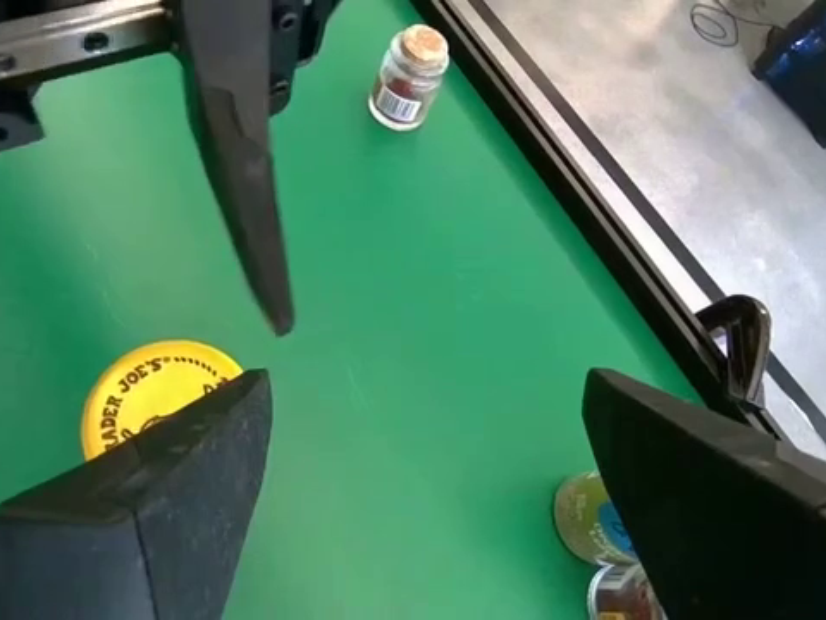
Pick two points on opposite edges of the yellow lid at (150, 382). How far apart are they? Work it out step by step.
Actual span ≈ 4.0 cm
Edge pixels: (82, 421), (213, 347)
Span in the image = √((213 − 82)² + (421 − 347)²) = 150 px
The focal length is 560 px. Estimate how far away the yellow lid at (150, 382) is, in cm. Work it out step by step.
Distance from the camera = focal length × actual span / span in the image = 560 × 4.0 / 150 = 14.9 cm
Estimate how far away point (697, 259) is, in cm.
163.4
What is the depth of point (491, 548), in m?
0.273
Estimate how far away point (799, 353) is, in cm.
157.3
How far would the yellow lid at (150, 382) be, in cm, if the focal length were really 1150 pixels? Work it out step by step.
Distance from the camera = focal length × actual span / span in the image = 1150 × 4.0 / 150 = 30.7 cm
